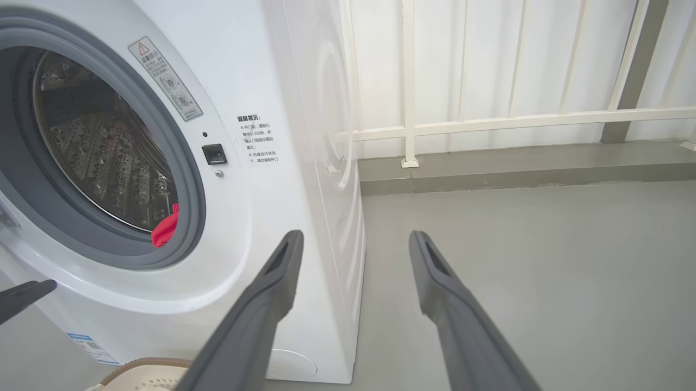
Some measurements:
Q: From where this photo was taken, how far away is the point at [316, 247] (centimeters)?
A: 31.9
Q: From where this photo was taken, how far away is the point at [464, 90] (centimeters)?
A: 107.4
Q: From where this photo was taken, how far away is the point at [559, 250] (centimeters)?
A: 73.5
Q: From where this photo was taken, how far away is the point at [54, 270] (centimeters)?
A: 42.7
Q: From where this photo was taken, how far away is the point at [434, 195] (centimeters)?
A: 109.6
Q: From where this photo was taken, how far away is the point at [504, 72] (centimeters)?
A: 104.0
